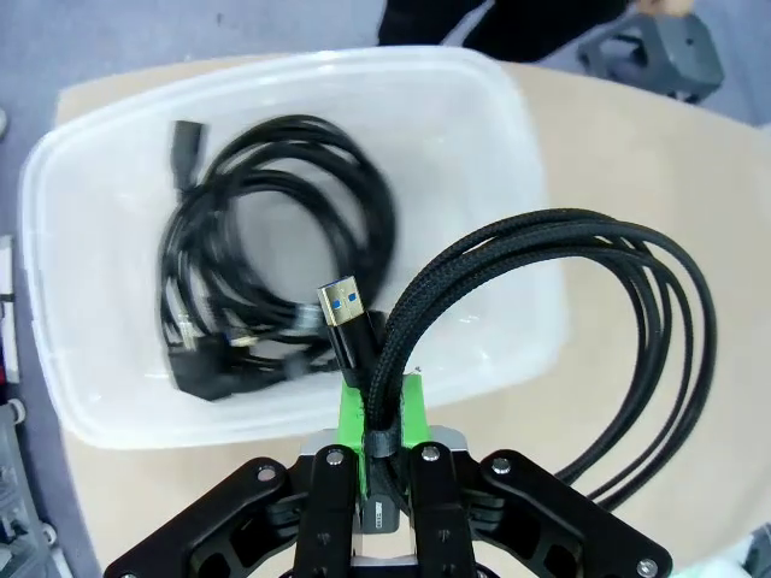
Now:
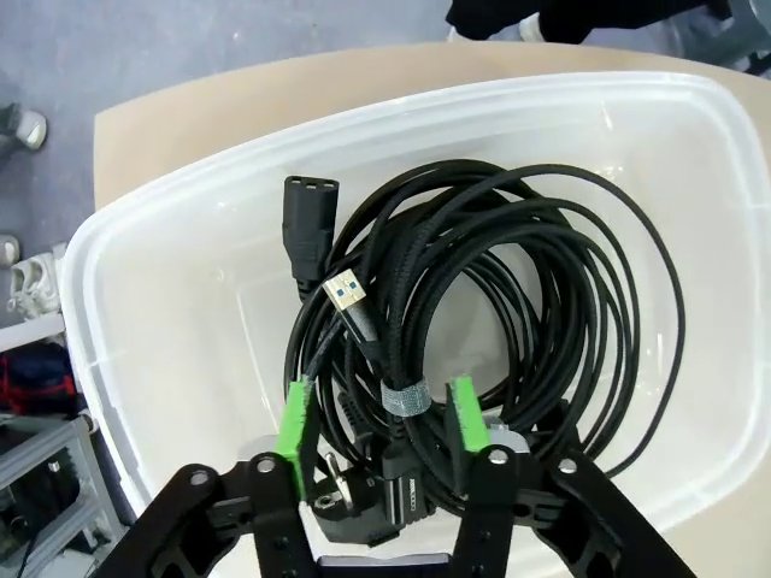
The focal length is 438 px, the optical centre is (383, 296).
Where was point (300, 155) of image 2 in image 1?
[186, 103]
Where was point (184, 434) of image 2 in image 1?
[87, 314]
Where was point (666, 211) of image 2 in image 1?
[471, 164]
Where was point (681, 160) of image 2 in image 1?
[473, 119]
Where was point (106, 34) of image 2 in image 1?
[74, 40]
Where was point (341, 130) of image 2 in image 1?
[212, 85]
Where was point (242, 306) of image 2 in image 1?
[147, 233]
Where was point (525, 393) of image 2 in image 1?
hidden
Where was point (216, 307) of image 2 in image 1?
[128, 233]
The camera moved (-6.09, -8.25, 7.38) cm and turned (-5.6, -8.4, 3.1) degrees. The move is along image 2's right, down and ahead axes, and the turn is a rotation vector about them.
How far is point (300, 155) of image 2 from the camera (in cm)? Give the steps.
Same point in image 1: (186, 103)
Lens distortion: too large to triangulate
Depth by eye ≈ 16.1 cm
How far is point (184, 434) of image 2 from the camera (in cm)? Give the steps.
Same point in image 1: (87, 314)
Lens distortion: too large to triangulate
Depth by eye ≈ 22.3 cm
